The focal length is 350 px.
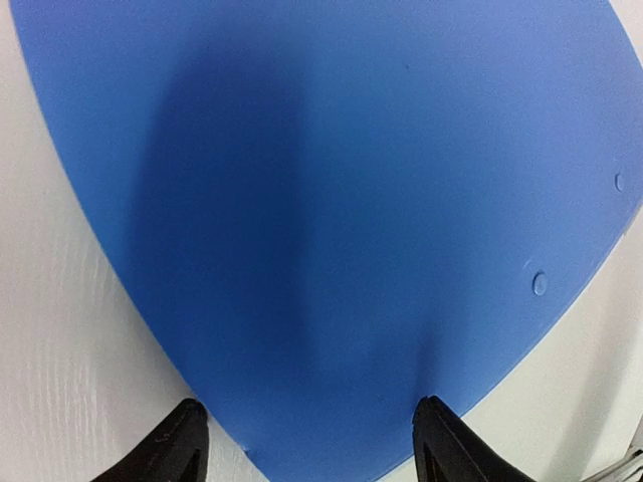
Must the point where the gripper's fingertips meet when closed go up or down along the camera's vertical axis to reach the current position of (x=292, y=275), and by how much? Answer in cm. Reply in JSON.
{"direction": "up", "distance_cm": 4.2}

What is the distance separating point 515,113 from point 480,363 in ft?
0.329

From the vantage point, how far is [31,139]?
7.5 centimetres

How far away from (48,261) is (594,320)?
24.8 cm

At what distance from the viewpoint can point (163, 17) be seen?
0.083m

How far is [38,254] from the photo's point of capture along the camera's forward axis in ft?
0.255

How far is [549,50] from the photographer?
0.125 meters

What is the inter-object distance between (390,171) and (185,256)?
65 mm

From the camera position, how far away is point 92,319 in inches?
3.27

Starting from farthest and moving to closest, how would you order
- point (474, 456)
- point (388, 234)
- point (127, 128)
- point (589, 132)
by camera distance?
point (589, 132) → point (388, 234) → point (127, 128) → point (474, 456)

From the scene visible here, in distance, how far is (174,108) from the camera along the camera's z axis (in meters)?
0.087

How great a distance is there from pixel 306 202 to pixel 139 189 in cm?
4.7

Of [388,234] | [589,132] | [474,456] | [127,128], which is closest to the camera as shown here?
[474,456]

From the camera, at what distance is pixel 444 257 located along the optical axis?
0.110 meters

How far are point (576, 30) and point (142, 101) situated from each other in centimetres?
22.2

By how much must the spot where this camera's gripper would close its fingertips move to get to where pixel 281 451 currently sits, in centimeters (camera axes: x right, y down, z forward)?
(-1.3, 1.8, 0.6)

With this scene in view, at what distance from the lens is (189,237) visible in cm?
9.0

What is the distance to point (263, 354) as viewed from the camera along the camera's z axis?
0.317ft

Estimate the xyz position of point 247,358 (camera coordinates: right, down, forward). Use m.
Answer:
(-0.019, 0.034, 0.095)

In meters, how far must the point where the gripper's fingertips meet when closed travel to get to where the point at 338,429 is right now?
0.016

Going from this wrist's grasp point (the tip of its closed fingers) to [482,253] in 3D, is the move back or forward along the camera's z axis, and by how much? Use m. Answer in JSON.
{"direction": "forward", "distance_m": 0.021}

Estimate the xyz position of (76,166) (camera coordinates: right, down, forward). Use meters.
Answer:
(-0.067, -0.021, 0.080)

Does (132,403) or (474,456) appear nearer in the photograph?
(474,456)

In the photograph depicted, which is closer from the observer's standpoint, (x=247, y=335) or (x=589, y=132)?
(x=247, y=335)

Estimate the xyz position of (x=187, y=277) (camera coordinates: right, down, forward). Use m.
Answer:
(-0.035, 0.010, 0.090)

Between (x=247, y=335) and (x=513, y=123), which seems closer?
(x=247, y=335)

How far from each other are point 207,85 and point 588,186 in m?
0.173
